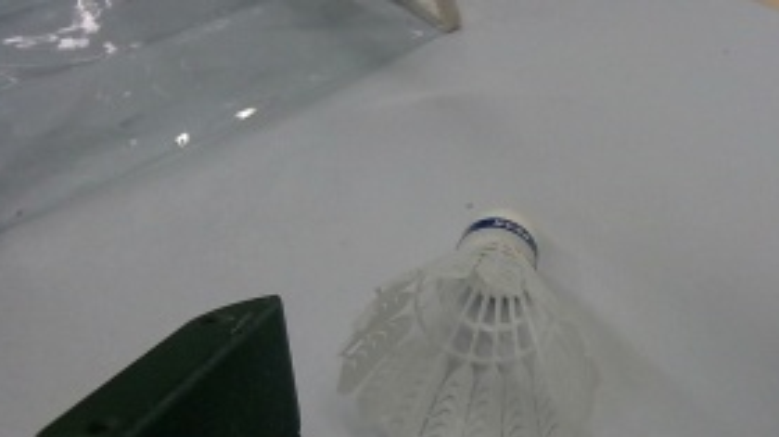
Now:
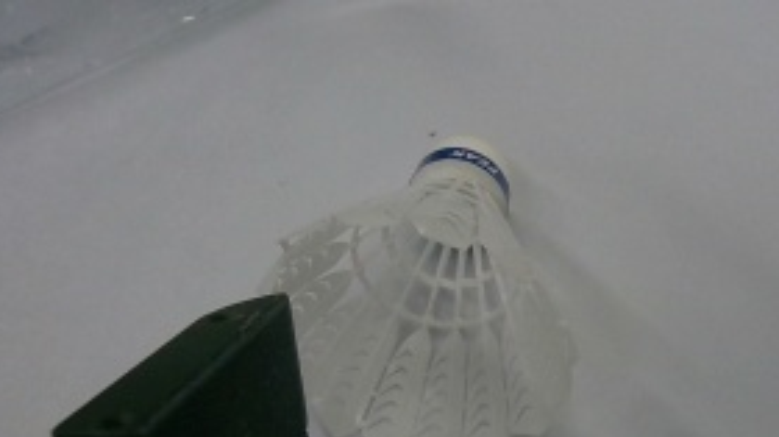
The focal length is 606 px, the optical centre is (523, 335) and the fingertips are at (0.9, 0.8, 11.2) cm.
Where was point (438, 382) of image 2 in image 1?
[480, 407]
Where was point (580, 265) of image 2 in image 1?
[598, 314]
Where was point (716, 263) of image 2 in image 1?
[715, 315]
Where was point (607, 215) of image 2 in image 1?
[622, 275]
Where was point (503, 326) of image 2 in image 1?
[534, 362]
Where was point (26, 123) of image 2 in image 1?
[125, 193]
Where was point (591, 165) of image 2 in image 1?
[607, 234]
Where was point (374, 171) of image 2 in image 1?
[422, 236]
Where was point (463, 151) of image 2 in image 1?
[502, 221]
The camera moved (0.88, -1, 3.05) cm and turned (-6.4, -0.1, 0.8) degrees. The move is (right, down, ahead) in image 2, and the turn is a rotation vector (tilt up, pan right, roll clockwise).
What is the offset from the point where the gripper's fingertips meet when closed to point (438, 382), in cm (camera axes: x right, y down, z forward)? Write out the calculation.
Same point in image 1: (480, 407)
Lens distortion: small
Without the rotation = (480, 407) rotated by (6.4, 0.1, -0.8) degrees = (482, 340)
Disparity in x = 482 - 438 = 44 px
Pixels from centre = 482 - 523 = -41 px
Depth = (focal length * move right - pixels from centre * move ahead) / disparity = (606 * 0.88 - (-41) * 3.05) / 44 = (533.28 - (-125.05)) / 44 = 658.33 / 44 = 15.0 cm
Right of the camera = (x - centre x) * depth / focal length = (438 - 523) * 15.0 / 606 = -2.1 cm
Down from the camera = (y - centre y) * depth / focal length = (382 - 335) * 15.0 / 606 = 1.2 cm
From the fingertips = (right, down, depth) - fingertips = (-2.1, 1.2, 15.0) - (0.9, 0.8, 11.2) = (-3.0, 0.4, 3.8) cm
Is that point where the fingertips would close? no
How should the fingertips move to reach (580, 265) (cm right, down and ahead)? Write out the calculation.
Same point in image 1: (598, 314)
Lens distortion: small
Without the rotation = (598, 314) rotated by (6.4, 0.1, -0.8) degrees = (599, 245)
Disparity in y = 245 - 265 = -20 px
Pixels from centre = 245 - 335 = -90 px
Depth = (focal length * move down - pixels from centre * move ahead) / disparity = (606 * (-1) - (-90) * 3.05) / (-20) = (-606 - (-274.5)) / (-20) = -331.5 / (-20) = 16.6 cm
Right of the camera = (x - centre x) * depth / focal length = (580 - 523) * 16.6 / 606 = 1.6 cm
Down from the camera = (y - centre y) * depth / focal length = (265 - 335) * 16.6 / 606 = -1.9 cm
From the fingertips = (right, down, depth) - fingertips = (1.6, -1.9, 16.6) - (0.9, 0.8, 11.2) = (0.7, -2.7, 5.4) cm
Is that point where the fingertips would close? no
